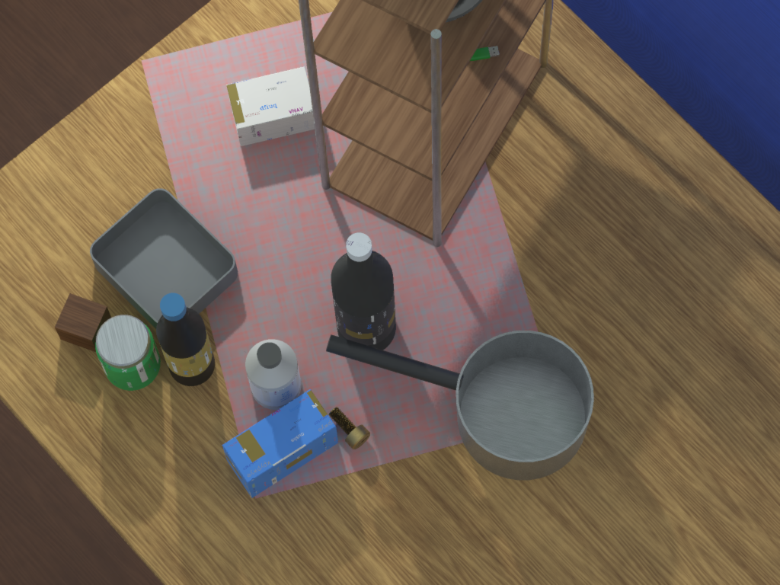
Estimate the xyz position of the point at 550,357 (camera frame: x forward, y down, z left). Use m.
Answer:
(2.978, 0.083, -0.204)

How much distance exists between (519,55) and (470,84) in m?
0.255

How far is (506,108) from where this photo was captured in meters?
3.114

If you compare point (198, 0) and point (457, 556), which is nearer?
point (457, 556)

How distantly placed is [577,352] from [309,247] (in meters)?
0.374

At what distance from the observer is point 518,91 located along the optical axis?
3.122 m

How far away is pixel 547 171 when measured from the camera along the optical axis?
10.147 ft

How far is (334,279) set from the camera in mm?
2840

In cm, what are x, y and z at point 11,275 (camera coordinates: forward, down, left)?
(305.9, -2.2, 49.3)

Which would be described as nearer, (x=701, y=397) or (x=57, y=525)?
(x=701, y=397)

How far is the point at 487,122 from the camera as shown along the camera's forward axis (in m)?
3.108

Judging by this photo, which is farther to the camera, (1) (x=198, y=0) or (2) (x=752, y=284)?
(1) (x=198, y=0)

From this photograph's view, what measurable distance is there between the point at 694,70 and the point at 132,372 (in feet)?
2.882

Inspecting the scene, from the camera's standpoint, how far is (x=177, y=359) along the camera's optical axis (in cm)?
290.2

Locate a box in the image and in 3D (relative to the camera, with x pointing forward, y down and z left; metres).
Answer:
[271, 106], at (3.068, -0.244, 0.155)

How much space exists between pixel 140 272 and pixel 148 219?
0.074 m

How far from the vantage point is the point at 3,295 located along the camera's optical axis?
3.050 m

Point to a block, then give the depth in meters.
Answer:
[81, 321], 2.983 meters

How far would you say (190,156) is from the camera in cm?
311.0
